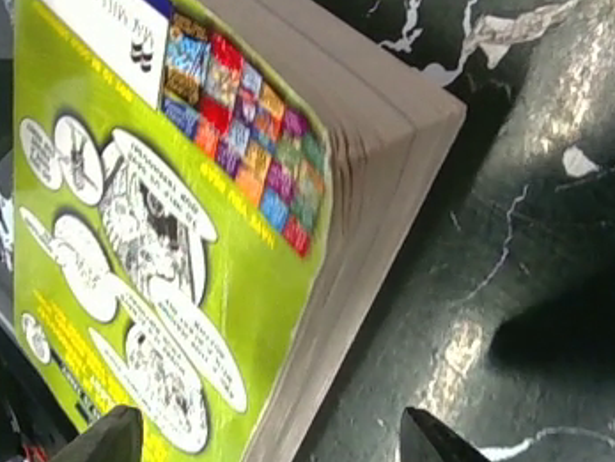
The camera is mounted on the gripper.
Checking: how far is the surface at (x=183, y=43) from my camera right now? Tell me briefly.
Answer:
Close to 132 mm.
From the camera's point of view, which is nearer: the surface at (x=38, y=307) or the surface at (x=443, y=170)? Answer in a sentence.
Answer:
I'd say the surface at (x=443, y=170).
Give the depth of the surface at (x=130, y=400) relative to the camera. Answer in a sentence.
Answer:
The camera is 204 mm from the surface at (x=130, y=400).
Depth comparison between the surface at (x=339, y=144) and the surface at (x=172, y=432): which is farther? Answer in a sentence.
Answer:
The surface at (x=172, y=432), it's more distant.
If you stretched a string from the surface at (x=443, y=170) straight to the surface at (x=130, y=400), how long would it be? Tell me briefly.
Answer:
Best guess: 116 mm.
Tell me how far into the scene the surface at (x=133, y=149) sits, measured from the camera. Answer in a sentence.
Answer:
I'd say 157 mm.
